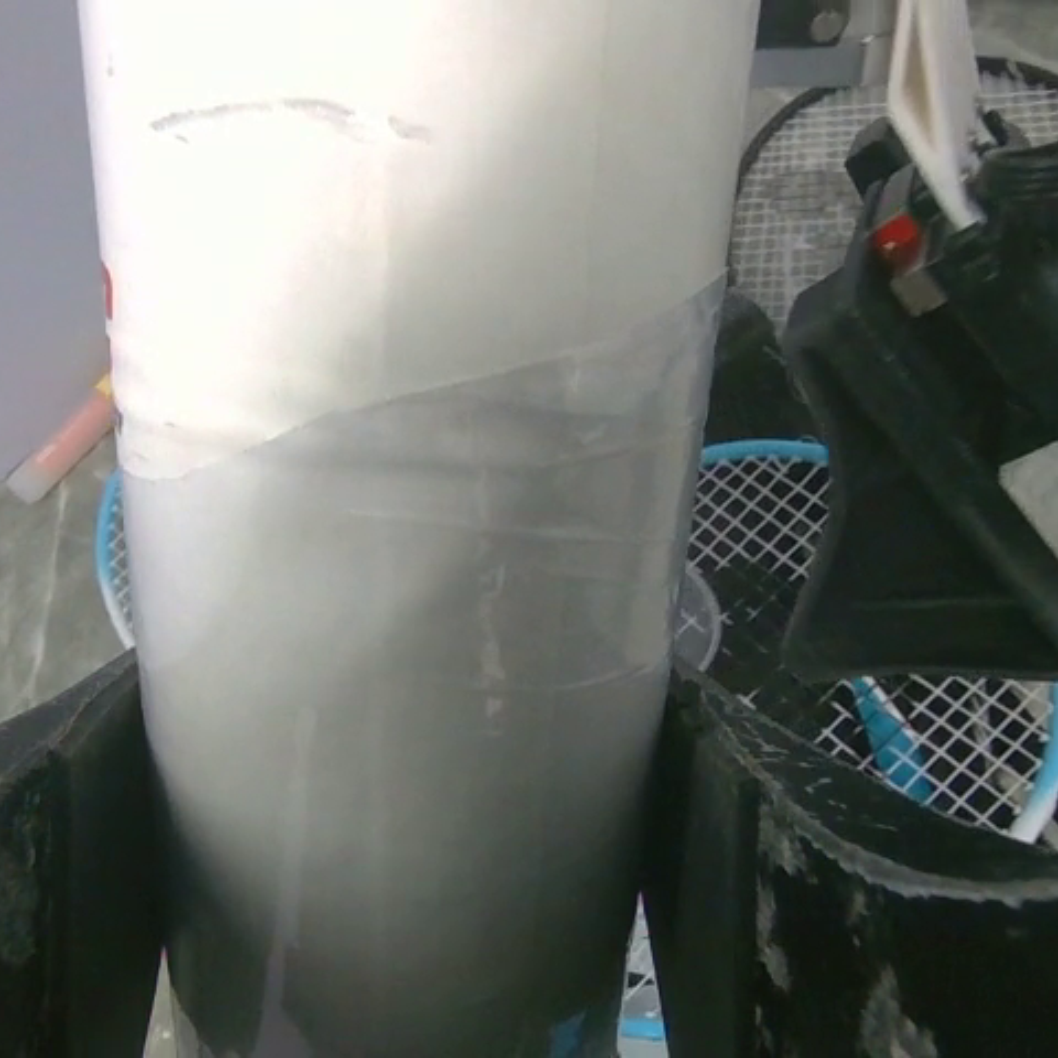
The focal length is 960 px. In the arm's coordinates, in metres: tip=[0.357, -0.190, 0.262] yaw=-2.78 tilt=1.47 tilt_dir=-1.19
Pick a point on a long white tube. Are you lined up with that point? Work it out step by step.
Long white tube: pixel (415, 181)
Going straight down, the gripper lands at: (416, 646)
Error right in the image: about 0.024 m
Error up in the image: about -0.005 m, ignoring height (the point only appears above the landing spot because of the viewpoint)
Image right, in the arm's axes = (cos(yaw), sin(yaw)) = (cos(-2.78), sin(-2.78)) = (-0.935, -0.354)
Image up, in the arm's axes = (-sin(yaw), cos(yaw)) = (0.354, -0.935)
Move = error right * image right + error up * image up = 0.024 * (-0.935, -0.354) + (-0.005) * (0.354, -0.935) = (-0.024, -0.004) m
New position = tip + move = (0.357, -0.190) + (-0.024, -0.004) = (0.333, -0.194) m
Length of the move = sqrt((-0.024)^2 + (-0.004)^2) = 0.024 m
Lined up (within 0.02 m)? 0.024 >= 0.02, so no
